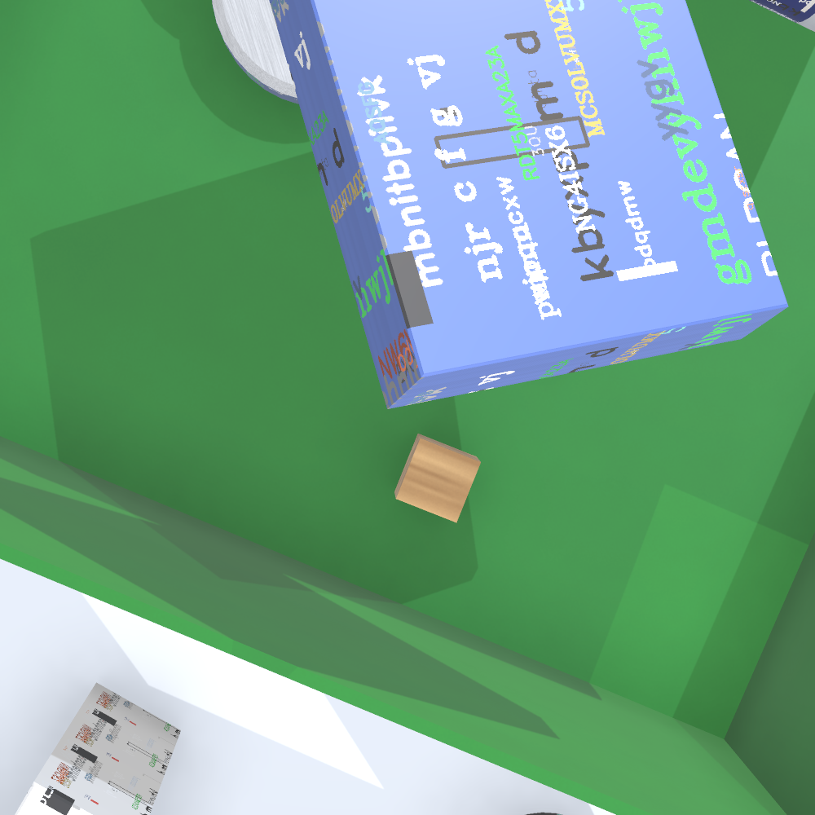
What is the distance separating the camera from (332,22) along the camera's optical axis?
59.3 cm

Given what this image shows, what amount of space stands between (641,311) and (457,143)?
0.242 ft

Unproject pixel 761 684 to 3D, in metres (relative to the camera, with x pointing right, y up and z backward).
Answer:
(0.142, -0.111, -0.809)

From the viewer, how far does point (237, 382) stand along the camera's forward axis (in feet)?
2.672

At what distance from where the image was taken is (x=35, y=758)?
824 mm

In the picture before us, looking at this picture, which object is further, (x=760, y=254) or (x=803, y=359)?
(x=803, y=359)

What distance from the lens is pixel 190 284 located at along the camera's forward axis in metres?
0.811

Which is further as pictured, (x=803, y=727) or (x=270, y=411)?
(x=270, y=411)

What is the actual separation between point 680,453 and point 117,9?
11.31 inches

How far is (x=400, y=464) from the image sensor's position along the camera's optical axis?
818 mm

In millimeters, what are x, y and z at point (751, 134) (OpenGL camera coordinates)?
(138, 110, -815)

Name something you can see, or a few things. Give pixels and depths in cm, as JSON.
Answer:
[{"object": "block", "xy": [437, 477], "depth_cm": 79.3}]

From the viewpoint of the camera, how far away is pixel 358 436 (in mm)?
817

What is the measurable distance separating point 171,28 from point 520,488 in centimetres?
23.1

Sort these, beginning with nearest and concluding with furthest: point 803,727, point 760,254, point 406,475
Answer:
point 760,254, point 803,727, point 406,475

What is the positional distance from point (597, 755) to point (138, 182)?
301mm

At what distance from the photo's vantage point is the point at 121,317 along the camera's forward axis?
2.662 ft

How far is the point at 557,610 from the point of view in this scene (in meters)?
0.824
